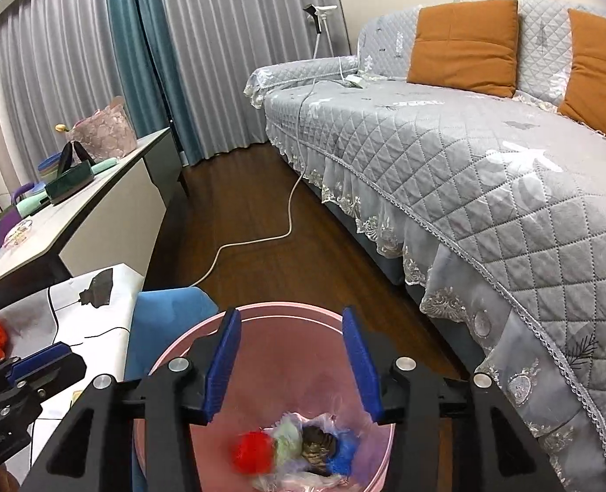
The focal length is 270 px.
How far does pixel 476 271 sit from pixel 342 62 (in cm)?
161.0

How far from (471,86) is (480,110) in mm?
431

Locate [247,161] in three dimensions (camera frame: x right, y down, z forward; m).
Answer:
(-0.367, -0.568, 1.708)

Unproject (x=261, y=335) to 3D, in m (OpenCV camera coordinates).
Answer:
(-0.048, 0.105, 0.302)

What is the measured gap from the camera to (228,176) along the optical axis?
1.509m

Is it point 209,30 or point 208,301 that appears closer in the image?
point 208,301

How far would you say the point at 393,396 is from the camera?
0.066 m

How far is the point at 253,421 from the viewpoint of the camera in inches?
13.81

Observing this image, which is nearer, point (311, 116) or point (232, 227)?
point (311, 116)

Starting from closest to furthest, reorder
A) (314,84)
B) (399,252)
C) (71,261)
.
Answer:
(71,261), (399,252), (314,84)

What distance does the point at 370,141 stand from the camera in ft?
1.450

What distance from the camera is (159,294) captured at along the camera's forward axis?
352 mm

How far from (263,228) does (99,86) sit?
1845mm

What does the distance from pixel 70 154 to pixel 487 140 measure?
91.2cm

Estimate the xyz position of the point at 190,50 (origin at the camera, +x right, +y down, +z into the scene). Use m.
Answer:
(-0.814, -1.457, 1.471)

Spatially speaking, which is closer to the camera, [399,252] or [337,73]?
[399,252]

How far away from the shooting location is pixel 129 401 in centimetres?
5.8

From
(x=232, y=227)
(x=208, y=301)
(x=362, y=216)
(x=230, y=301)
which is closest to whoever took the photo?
(x=208, y=301)

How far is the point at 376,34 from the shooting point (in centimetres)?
115.9

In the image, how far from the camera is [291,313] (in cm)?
28.7

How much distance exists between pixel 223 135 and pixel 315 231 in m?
1.477

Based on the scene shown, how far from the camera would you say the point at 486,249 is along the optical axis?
10.08 inches

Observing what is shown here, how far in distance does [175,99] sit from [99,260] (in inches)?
69.96
